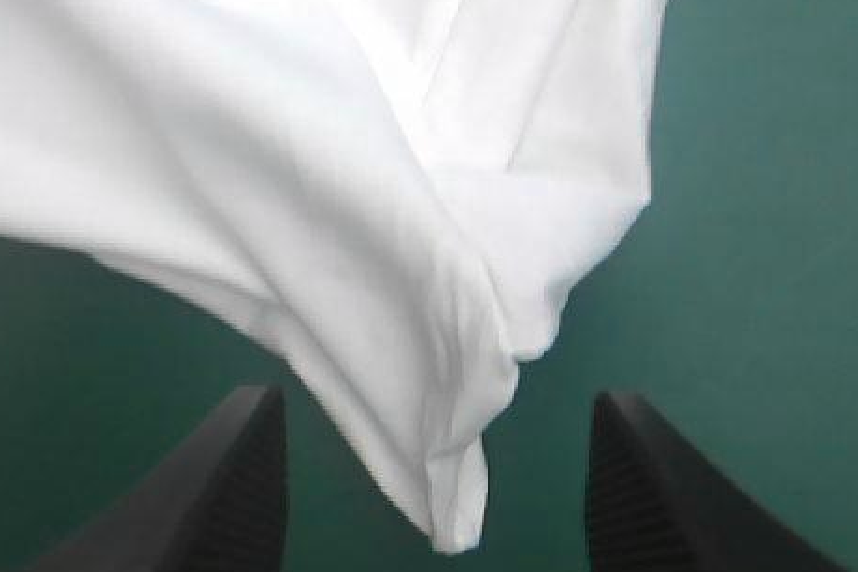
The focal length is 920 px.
<question>Needed: the hand-frame displacement taking the fingertips to the T-shirt at column 206, row 53. [centimetres]</question>
<answer>Estimate: 6.0 centimeters left, 2.6 centimeters up and 14.4 centimeters forward.</answer>
